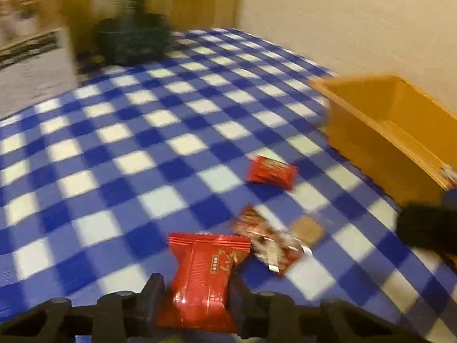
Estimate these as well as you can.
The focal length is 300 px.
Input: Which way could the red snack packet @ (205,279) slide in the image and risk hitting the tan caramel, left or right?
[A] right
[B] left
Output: A
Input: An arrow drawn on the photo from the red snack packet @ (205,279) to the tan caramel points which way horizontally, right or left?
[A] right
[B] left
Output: A
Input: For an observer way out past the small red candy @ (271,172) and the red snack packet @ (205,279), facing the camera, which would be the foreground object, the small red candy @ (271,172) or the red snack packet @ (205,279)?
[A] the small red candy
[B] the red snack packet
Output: A
